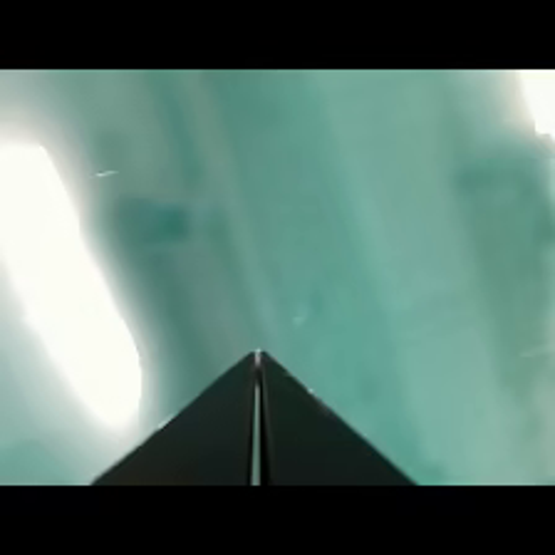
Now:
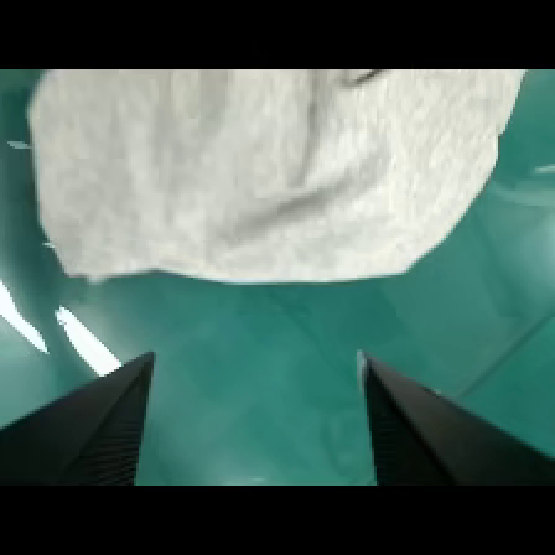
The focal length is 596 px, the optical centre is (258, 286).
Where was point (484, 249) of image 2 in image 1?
out of view
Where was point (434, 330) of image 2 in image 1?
out of view
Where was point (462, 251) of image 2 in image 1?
out of view
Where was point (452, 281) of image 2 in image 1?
out of view
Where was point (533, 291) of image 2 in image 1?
out of view
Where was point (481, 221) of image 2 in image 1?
out of view
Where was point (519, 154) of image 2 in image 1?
out of view
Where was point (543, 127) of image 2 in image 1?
out of view
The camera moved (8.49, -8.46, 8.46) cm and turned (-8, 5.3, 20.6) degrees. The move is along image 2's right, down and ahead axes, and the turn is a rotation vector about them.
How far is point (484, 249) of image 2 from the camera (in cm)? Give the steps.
Match in image 1: out of view, so can't triangulate
Depth ≈ 44.7 cm
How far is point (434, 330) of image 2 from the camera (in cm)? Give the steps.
Match in image 1: out of view, so can't triangulate
Depth ≈ 44.6 cm
